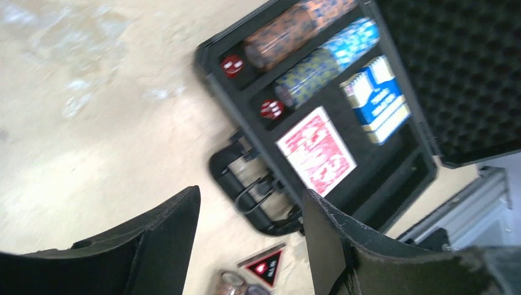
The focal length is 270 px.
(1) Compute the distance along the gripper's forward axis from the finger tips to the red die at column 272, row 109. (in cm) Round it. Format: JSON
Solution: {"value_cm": 15}
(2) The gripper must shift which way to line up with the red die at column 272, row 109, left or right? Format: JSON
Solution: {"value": "right"}
